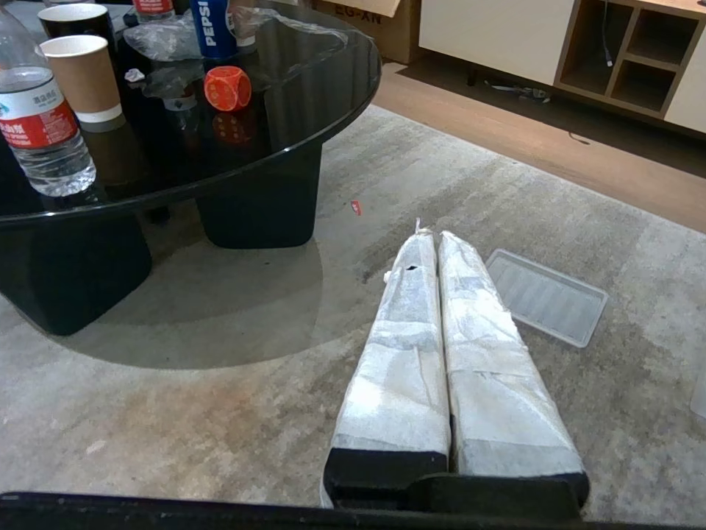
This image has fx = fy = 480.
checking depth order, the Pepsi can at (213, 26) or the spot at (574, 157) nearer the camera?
Pepsi can at (213, 26)
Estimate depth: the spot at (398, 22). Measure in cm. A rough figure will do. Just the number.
199
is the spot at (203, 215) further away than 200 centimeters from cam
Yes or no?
No.
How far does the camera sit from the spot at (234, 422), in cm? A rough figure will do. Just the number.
82
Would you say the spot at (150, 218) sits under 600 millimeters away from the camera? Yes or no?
No.
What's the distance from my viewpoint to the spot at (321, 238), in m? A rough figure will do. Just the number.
1.18
